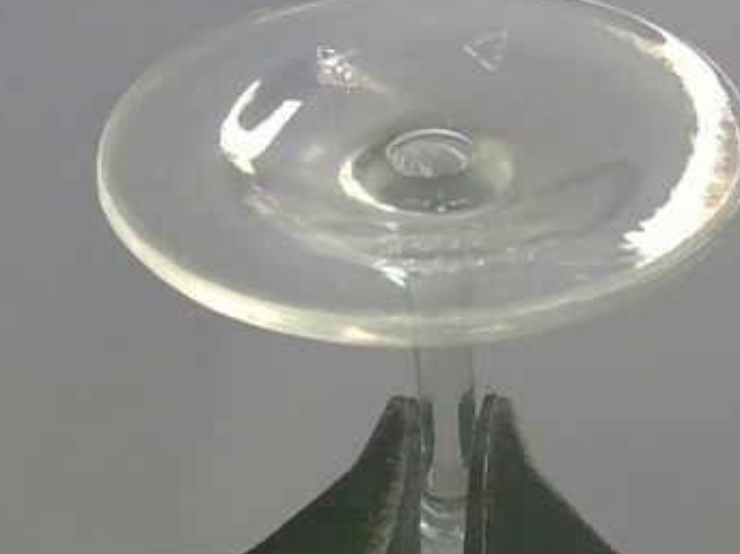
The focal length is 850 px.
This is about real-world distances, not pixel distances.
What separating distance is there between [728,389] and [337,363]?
27.8 cm

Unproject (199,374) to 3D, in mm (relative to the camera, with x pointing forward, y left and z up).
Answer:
(587, 112, -66)

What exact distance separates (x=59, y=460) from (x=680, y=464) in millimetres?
430

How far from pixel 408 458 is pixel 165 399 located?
0.501 metres

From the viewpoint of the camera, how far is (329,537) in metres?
0.087

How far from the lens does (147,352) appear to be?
0.588 metres

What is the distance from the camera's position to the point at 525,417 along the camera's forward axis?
582mm

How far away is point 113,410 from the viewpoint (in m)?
0.592

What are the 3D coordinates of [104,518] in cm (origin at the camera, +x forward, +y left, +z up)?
(59.8, 17.8, -16.4)

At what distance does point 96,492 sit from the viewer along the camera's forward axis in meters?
0.596

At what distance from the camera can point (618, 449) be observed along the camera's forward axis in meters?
0.582

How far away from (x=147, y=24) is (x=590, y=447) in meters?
0.407

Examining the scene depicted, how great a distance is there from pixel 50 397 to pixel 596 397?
36.9 cm

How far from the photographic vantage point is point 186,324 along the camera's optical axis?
0.585 m

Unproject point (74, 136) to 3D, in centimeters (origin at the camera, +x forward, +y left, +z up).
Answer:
(57.8, 18.7, 8.9)

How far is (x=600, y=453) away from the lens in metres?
0.583

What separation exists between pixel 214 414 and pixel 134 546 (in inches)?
4.21

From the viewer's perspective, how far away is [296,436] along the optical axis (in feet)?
1.932
